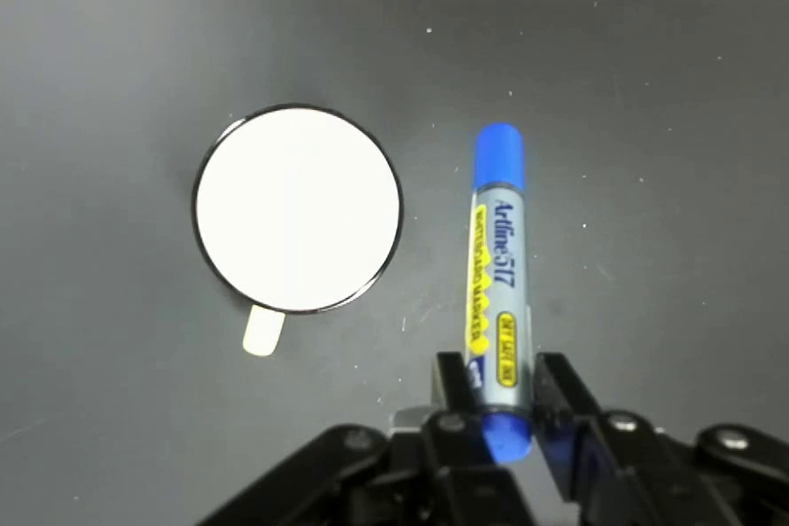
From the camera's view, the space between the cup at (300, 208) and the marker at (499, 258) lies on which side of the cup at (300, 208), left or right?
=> Right
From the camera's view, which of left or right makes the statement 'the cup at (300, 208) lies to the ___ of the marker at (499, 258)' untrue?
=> Right
